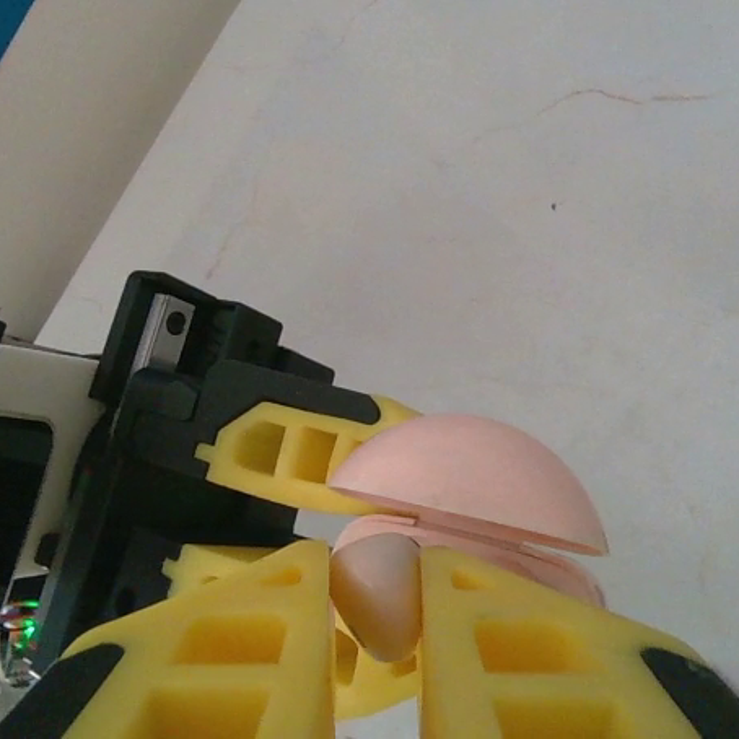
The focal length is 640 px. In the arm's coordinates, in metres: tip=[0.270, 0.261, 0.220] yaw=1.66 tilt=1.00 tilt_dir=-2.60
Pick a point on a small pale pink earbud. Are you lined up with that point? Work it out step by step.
Small pale pink earbud: at (375, 596)
Going straight down, the gripper lands at: (671, 599)
Error right in the image ≈ 0.006 m, after correcting for the viewing angle (in raw pixels, the point is left of the landing spot)
Error up in the image ≈ -0.003 m
Image right, in the arm's axes = (cos(yaw), sin(yaw)) = (cos(1.66), sin(1.66)) = (-0.089, 0.996)
Image up, in the arm's axes = (-sin(yaw), cos(yaw)) = (-0.996, -0.089)
Move = error right · image right + error up · image up = 0.006 · (-0.089, 0.996) + (-0.003) · (-0.996, -0.089) = (0.002, 0.006) m
New position = tip + move = (0.270, 0.261) + (0.002, 0.006) = (0.272, 0.267) m
Distance to move = √(0.002² + 0.006²) = 0.006 m
Lined up (within 0.02 m)? 0.006 < 0.02, so yes
